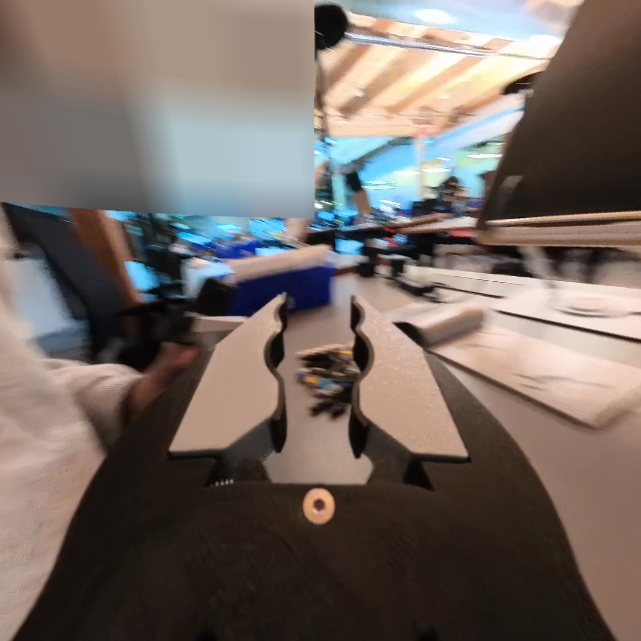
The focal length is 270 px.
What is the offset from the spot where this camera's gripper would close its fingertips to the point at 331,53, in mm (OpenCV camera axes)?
(163, -4110, 4008)

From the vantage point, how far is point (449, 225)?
207.2cm

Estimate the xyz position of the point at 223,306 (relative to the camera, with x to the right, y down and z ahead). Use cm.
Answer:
(-12.0, -1.7, 33.3)

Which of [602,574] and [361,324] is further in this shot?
[602,574]

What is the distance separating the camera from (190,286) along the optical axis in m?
1.165

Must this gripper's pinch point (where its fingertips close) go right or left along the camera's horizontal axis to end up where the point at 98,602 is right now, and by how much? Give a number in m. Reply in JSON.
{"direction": "left", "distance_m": 0.032}

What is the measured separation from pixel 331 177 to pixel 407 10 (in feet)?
6.186

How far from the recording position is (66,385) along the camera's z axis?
0.285 meters

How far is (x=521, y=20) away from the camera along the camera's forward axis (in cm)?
278.6

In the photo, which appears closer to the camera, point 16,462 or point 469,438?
point 469,438

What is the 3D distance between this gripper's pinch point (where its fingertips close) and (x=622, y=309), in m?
0.518

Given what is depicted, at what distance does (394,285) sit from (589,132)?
17.77 inches

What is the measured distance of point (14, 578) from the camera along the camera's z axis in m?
0.137

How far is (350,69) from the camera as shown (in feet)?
14.007

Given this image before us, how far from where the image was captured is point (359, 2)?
2.107 meters

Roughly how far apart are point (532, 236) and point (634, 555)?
386mm

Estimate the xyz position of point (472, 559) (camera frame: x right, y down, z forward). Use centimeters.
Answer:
(2.5, 3.9, 4.4)

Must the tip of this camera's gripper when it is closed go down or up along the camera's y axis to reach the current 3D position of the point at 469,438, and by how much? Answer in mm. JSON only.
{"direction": "down", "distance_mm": 43}

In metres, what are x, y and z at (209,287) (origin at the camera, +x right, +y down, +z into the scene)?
(-0.134, -0.040, 0.326)

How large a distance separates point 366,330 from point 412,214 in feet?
12.410

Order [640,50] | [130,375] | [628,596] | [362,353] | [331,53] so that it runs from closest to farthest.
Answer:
[362,353] < [628,596] < [130,375] < [640,50] < [331,53]

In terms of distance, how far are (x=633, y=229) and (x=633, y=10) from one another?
1.062ft

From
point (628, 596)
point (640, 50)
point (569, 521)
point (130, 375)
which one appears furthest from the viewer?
point (640, 50)

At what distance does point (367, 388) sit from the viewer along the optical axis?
79mm

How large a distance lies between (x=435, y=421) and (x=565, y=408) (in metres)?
0.270

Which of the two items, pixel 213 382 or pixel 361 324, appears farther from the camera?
pixel 361 324

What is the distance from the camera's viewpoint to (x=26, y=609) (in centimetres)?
12.8
